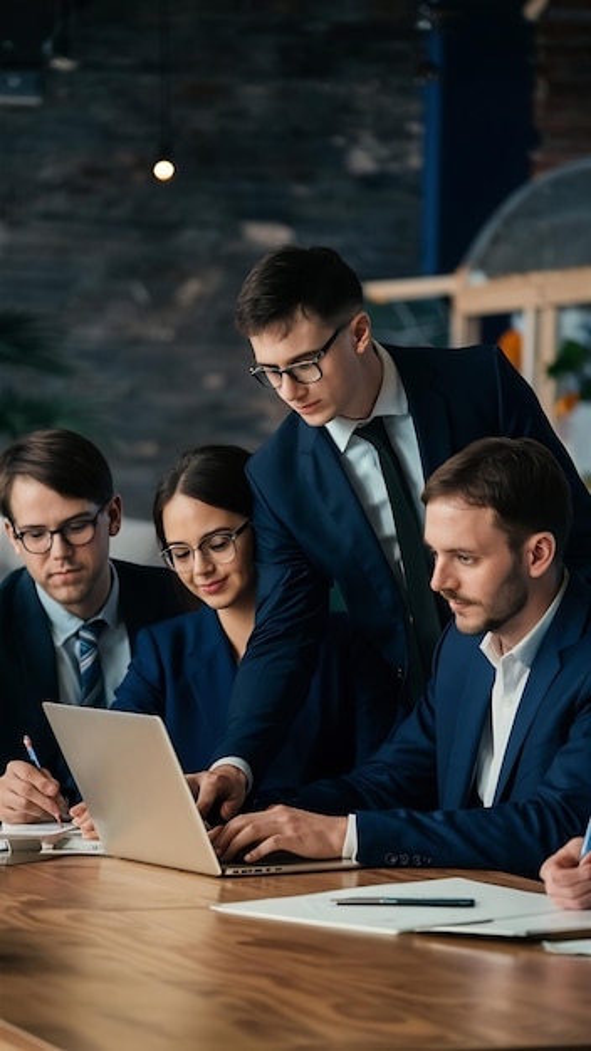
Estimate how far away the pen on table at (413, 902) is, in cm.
226.2
